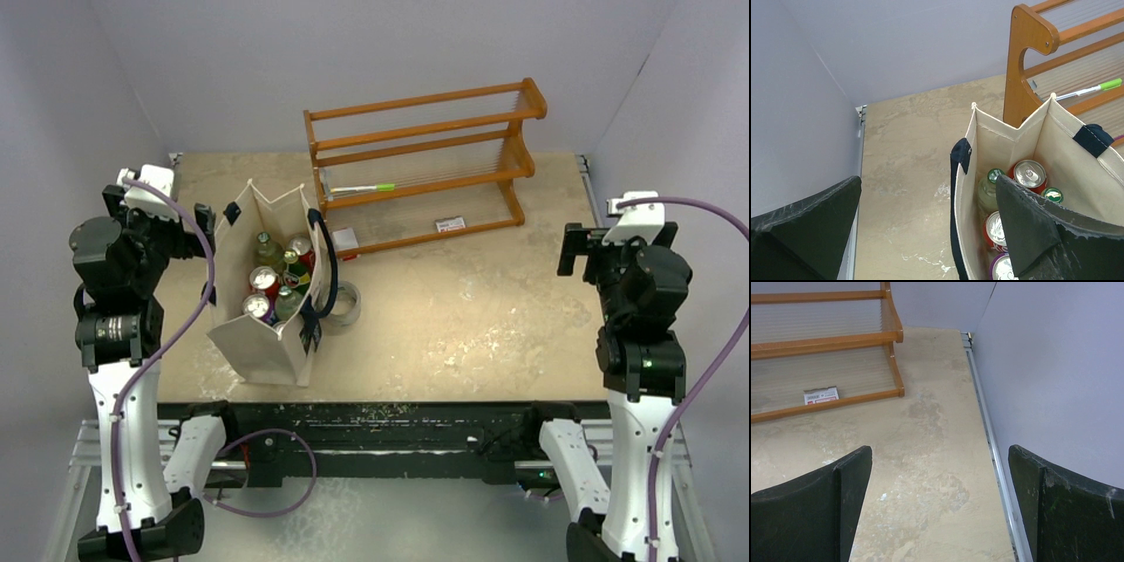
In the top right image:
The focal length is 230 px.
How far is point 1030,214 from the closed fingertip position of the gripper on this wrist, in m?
0.072

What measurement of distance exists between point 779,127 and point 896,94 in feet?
1.252

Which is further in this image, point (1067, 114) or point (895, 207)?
point (895, 207)

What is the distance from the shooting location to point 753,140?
34.9 cm

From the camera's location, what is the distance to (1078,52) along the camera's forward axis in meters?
0.480

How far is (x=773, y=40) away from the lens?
436 mm

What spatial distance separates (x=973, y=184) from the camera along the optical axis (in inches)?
14.41

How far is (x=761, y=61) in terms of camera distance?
397 mm

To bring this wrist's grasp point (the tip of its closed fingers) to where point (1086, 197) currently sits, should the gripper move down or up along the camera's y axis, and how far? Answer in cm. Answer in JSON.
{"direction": "down", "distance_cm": 5.5}

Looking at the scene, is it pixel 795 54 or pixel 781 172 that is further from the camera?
pixel 795 54

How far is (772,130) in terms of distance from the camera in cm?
39.0

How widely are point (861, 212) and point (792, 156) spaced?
203mm

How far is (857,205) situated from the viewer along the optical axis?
0.141 metres

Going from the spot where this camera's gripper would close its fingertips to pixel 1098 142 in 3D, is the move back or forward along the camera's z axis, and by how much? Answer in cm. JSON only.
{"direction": "forward", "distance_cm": 11.2}

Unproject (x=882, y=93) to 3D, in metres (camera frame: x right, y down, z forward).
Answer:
(-0.186, -0.155, 0.725)

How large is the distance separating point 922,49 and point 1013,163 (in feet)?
1.334

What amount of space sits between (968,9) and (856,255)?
62.8 cm

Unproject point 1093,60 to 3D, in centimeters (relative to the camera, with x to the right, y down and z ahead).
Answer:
(43.9, -23.3, 64.1)

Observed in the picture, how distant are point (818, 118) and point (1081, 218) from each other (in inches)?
22.70

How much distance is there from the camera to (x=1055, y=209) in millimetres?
90

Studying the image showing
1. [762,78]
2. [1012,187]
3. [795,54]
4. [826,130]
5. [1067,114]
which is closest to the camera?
[1012,187]

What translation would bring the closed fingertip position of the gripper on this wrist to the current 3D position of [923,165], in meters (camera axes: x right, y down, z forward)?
(-0.034, 0.036, 0.433)

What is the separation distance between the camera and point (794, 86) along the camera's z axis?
1.551ft

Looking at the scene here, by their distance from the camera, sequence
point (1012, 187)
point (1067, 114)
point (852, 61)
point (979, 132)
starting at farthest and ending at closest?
1. point (852, 61)
2. point (979, 132)
3. point (1067, 114)
4. point (1012, 187)

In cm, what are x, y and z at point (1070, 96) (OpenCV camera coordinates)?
(24.1, -8.3, 41.7)

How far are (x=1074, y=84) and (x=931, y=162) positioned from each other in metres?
0.428

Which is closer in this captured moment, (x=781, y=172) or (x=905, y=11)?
(x=781, y=172)
